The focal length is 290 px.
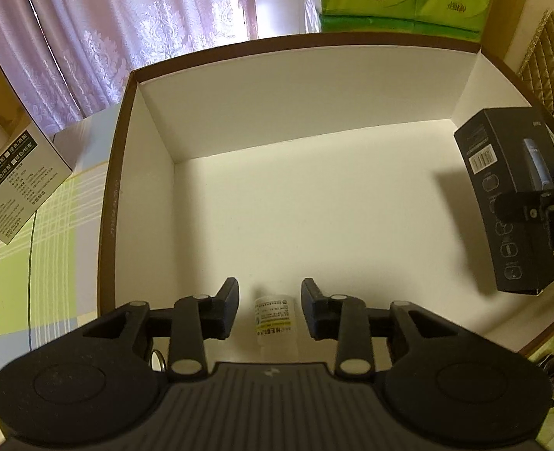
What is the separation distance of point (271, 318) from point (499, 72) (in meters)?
0.312

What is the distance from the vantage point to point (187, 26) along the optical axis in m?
0.919

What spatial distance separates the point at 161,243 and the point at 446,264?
0.233 metres

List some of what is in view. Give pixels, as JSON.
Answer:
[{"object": "pale lilac lace curtain", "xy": [100, 37]}, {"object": "yellow band", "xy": [276, 322]}]

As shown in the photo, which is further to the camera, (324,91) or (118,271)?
(324,91)

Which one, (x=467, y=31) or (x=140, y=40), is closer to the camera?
(x=467, y=31)

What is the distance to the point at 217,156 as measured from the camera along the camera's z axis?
28.1cm

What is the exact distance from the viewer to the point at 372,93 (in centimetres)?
24.8

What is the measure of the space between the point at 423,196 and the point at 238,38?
1.140 metres

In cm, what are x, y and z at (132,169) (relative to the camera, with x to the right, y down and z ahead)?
(-9.0, -3.4, 16.1)

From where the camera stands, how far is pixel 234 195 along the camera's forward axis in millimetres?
260

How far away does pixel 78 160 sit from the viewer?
0.963 ft

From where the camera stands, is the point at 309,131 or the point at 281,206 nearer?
the point at 281,206

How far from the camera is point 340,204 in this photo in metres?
0.252

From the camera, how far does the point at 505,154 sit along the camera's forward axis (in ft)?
0.453

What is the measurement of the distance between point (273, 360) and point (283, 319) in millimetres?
29

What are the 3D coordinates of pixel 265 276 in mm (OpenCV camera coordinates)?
(-9, 40, 224)

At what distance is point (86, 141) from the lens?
308 mm
